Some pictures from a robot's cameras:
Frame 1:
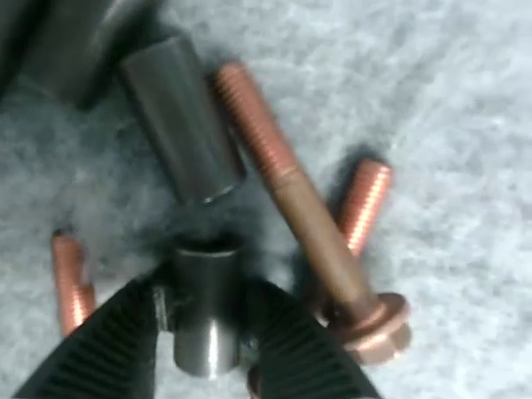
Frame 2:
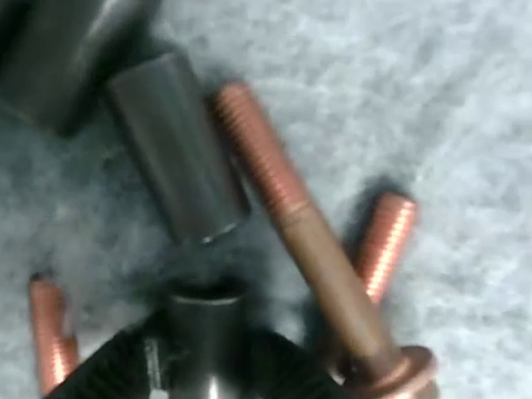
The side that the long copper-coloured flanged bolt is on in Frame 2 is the right.
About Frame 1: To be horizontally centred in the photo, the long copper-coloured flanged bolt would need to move left.
